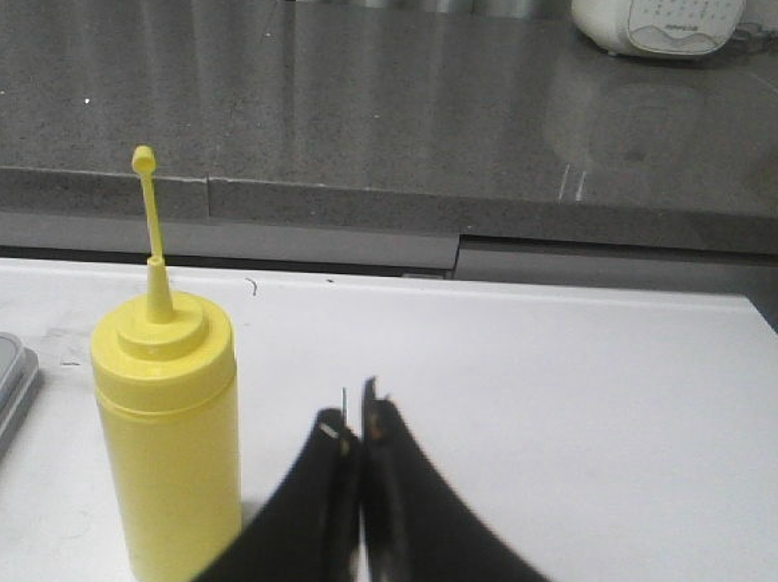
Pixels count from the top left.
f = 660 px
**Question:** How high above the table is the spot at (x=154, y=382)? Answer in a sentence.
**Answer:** It's 16.0 cm up.

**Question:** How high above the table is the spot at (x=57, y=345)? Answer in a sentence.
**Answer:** It's 0.0 cm up.

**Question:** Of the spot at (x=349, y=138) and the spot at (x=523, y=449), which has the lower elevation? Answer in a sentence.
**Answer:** It's the spot at (x=523, y=449).

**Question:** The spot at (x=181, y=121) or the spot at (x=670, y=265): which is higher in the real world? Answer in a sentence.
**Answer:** The spot at (x=181, y=121) is higher.

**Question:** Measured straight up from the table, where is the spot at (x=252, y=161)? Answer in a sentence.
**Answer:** Its height is 9.4 cm.

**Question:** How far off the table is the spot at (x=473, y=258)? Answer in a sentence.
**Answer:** It's 2.2 cm up.

